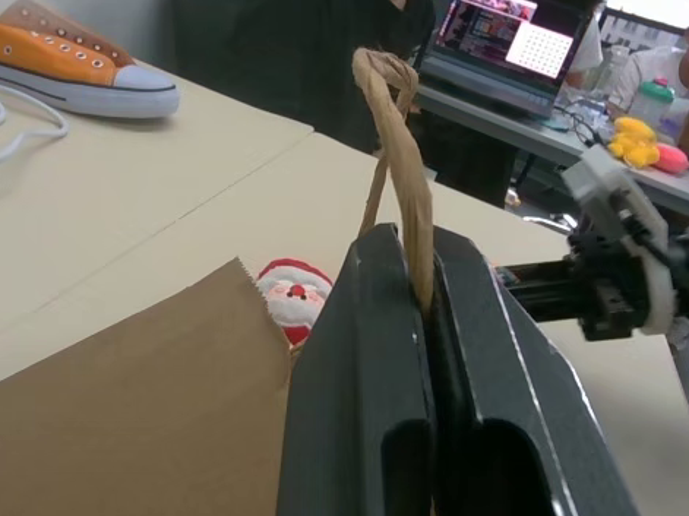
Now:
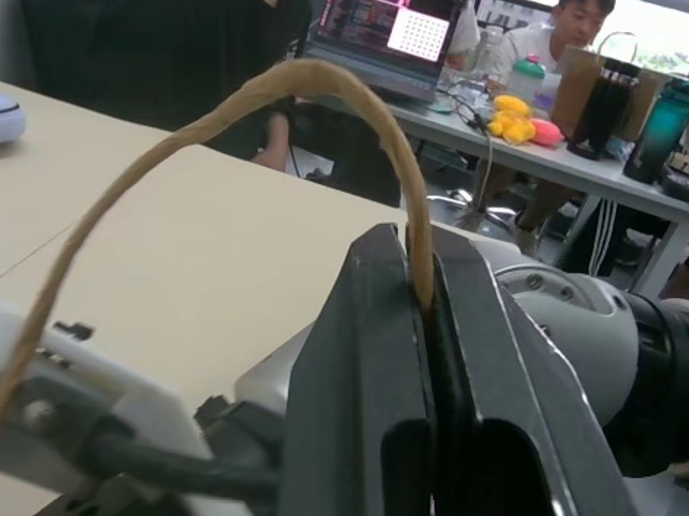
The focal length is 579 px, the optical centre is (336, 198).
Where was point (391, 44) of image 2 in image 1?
[509, 58]
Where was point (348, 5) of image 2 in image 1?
[469, 16]
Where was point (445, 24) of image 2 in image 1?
[568, 40]
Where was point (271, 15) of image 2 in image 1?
[398, 18]
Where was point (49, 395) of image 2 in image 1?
moved
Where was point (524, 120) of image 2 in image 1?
[648, 144]
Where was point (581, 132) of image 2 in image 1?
out of view
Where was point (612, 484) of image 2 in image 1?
on the gripper
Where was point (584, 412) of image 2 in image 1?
on the gripper
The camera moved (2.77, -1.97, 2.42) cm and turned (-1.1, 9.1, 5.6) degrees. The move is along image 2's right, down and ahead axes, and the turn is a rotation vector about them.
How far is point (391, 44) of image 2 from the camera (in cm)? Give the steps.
In image 1: (509, 58)
Lens distortion: small
Corrected for the turn = (509, 58) rotated by (1.1, -9.1, -5.6) degrees = (399, 39)
Parallax in x = 399 - 391 = 8 px, too small to triangulate
Depth by eye ≈ 137.1 cm
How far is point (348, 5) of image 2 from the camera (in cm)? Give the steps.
In image 1: (469, 16)
Lens distortion: small
Corrected for the turn = (469, 16) rotated by (1.1, -9.1, -5.6) degrees = (357, 0)
Parallax in x = 357 - 348 = 9 px, too small to triangulate
Depth by eye ≈ 137.7 cm
